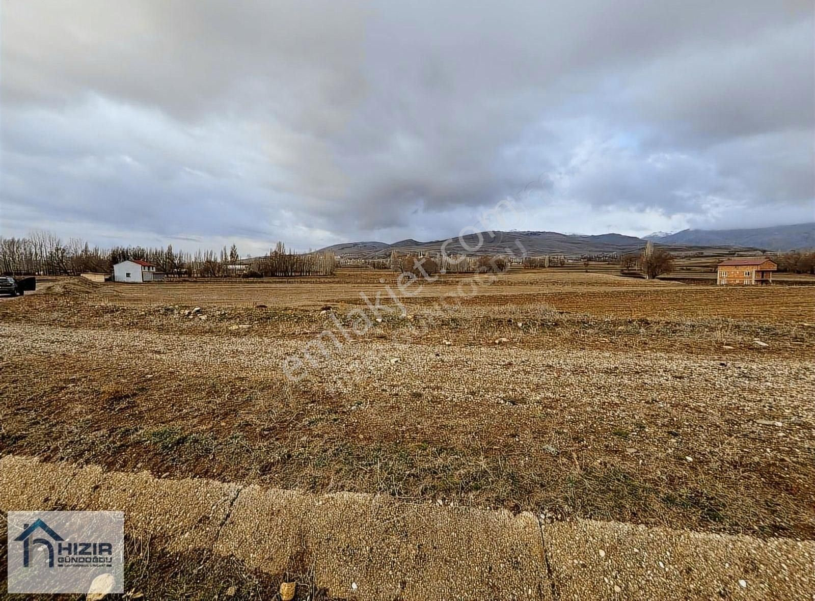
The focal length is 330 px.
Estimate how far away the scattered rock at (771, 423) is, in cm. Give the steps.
Endpoints: (756, 421), (783, 425)
True size ≈ 35.4 cm
Apparent size = √((783 - 756)² + (425 - 421)²) = 27 px
Distance from the camera = focal length × true size / apparent size = 330 × 35.4 / 27 = 432.7 cm
